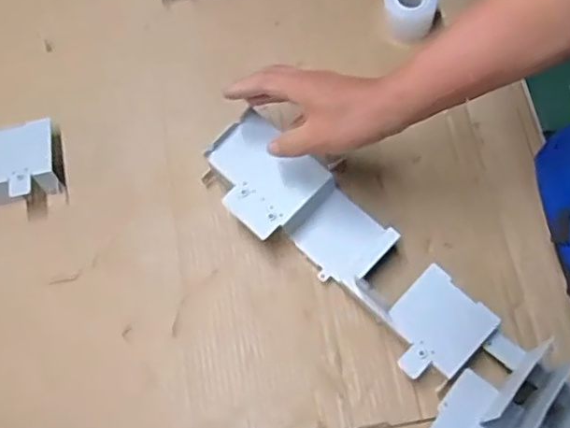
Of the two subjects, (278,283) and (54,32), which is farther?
(54,32)

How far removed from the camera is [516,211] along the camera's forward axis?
632mm

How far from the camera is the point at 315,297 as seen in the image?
0.61 meters

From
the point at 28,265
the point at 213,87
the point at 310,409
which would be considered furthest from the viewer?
the point at 213,87

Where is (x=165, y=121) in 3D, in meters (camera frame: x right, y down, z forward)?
(-0.132, -0.102, 0.699)

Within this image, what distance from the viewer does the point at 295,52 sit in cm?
73.3

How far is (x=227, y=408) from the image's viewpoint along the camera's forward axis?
1.930 feet

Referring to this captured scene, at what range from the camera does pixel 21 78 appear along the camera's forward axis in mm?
729

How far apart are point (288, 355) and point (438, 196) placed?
22.8cm

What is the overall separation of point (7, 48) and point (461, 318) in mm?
598

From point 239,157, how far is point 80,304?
0.721 feet

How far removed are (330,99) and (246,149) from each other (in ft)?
0.43

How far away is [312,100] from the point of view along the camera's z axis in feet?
1.75

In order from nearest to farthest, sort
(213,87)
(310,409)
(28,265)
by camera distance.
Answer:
(310,409) < (28,265) < (213,87)

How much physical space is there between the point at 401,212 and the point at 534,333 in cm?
17.7

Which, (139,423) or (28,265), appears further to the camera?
(28,265)

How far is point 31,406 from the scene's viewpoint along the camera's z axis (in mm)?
595

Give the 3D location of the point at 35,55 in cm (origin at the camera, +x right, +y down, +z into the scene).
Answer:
(-29.2, -18.4, 74.5)

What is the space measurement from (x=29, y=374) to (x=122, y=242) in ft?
0.52

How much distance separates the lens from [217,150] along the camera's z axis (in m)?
0.63

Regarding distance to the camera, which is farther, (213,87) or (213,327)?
(213,87)

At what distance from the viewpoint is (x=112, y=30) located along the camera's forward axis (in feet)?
2.46

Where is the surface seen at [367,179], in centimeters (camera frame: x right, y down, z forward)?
(8.8, -3.5, 65.5)
